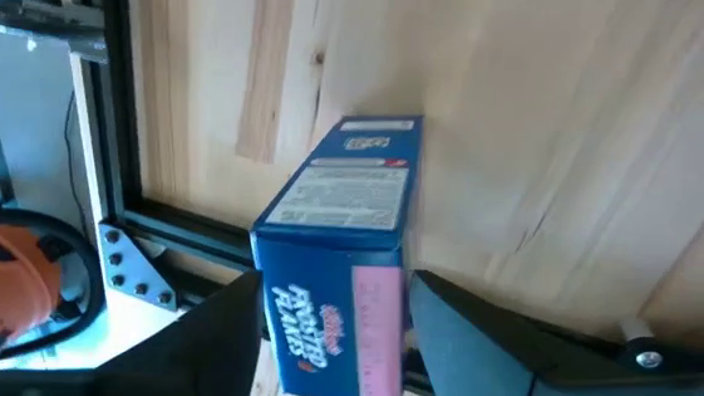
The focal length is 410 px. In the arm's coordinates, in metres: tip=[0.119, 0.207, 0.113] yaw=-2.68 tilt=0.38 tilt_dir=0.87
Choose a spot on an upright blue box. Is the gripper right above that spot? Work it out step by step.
Upright blue box: at (340, 262)
Going straight down, the gripper lands at: (348, 282)
Gap right in the image ≈ -0.002 m
Gap up in the image ≈ 0.007 m
Image right, in the arm's axes = (cos(yaw), sin(yaw)) = (cos(-2.68), sin(-2.68)) = (-0.895, -0.445)
Image up, in the arm's axes = (-sin(yaw), cos(yaw)) = (0.445, -0.895)
Move = gap right · image right + gap up · image up = -0.002 · (-0.895, -0.445) + 0.007 · (0.445, -0.895) = (0.005, -0.005) m
New position = tip + move = (0.119, 0.207) + (0.005, -0.005) = (0.124, 0.202) m
Distance to move = √(0.005² + (-0.005)²) = 0.007 m
Lined up (within 0.02 m)? 0.007 < 0.02, so yes
